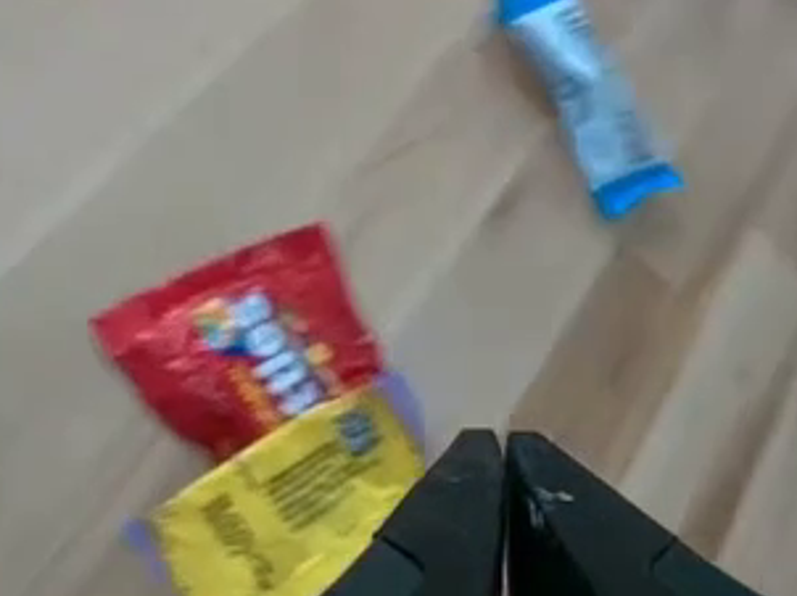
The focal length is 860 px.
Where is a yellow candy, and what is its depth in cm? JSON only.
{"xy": [270, 523], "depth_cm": 21.2}
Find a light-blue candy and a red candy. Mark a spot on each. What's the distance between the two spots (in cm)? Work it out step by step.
Light-blue candy: at (584, 96), depth ≈ 29.3 cm
Red candy: at (241, 333), depth ≈ 22.8 cm
Gap in the image plane ≈ 13.1 cm
Depth gap = 29.3 - 22.8 = 6.5 cm
Straight-line distance = √(gap in the image plane² + depth gap²) = √(13.1² + 6.5²) = 14.6 cm
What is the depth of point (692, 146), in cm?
33.2
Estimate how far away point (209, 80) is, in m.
0.256
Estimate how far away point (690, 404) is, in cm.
29.7
